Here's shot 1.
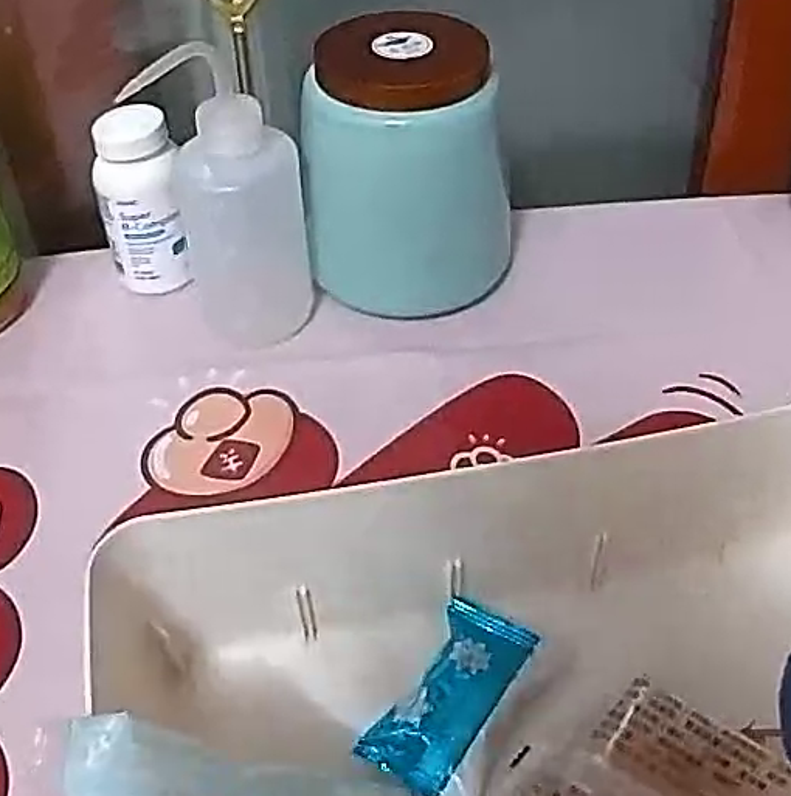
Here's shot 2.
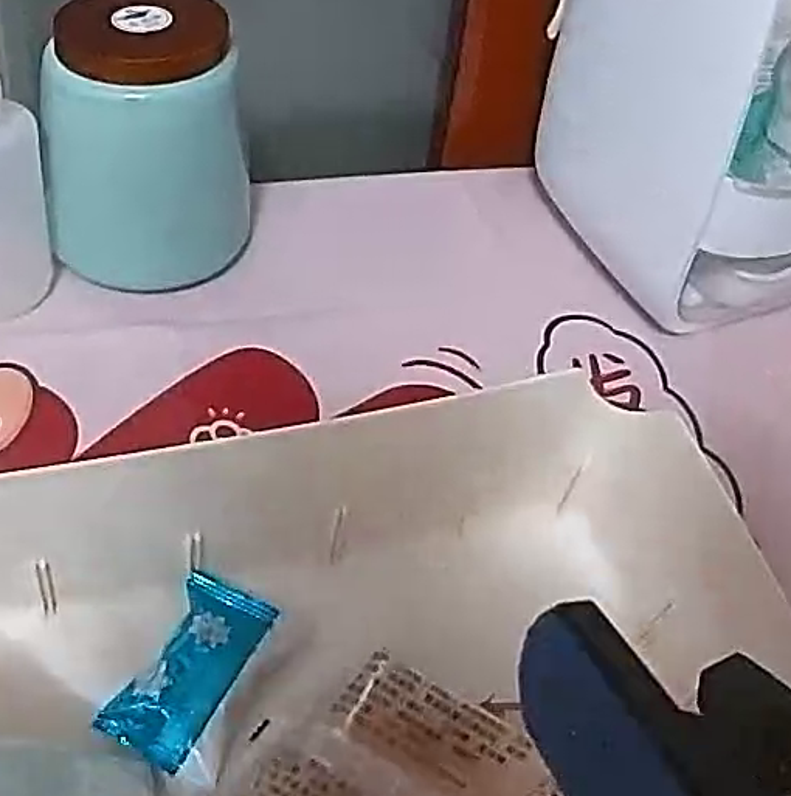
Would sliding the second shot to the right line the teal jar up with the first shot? yes
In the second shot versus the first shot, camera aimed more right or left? right
